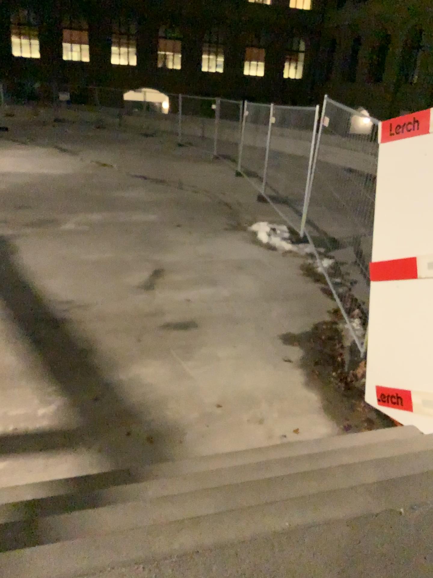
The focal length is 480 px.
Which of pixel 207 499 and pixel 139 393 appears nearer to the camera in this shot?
pixel 207 499

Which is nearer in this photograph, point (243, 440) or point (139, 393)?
point (243, 440)

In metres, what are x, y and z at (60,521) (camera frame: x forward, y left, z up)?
(2.09, 0.67, -1.03)

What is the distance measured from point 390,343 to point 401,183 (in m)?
1.13

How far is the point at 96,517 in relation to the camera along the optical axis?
2.10 metres

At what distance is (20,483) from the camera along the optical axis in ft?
8.66

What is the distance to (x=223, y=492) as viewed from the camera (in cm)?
223

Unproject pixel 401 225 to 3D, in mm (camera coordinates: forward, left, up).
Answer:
(3357, -1288, 394)

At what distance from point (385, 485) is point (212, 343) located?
2560mm

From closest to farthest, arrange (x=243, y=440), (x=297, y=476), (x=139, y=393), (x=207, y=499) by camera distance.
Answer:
(x=207, y=499) < (x=297, y=476) < (x=243, y=440) < (x=139, y=393)

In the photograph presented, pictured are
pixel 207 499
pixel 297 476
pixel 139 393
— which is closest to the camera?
pixel 207 499

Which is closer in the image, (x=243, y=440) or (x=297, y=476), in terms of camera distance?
(x=297, y=476)

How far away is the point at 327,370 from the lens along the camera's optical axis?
4188mm

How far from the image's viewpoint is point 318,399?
3803 mm

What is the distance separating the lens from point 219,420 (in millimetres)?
3498

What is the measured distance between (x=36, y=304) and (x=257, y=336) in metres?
2.26

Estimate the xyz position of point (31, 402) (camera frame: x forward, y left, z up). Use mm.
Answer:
(3527, 1340, -867)

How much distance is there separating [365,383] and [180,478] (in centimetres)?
179

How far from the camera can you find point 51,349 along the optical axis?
416cm

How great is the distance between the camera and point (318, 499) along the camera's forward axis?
2.04 m

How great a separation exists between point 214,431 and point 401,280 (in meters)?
1.68

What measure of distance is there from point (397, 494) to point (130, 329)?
3072 millimetres

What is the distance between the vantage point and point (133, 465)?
2883 mm
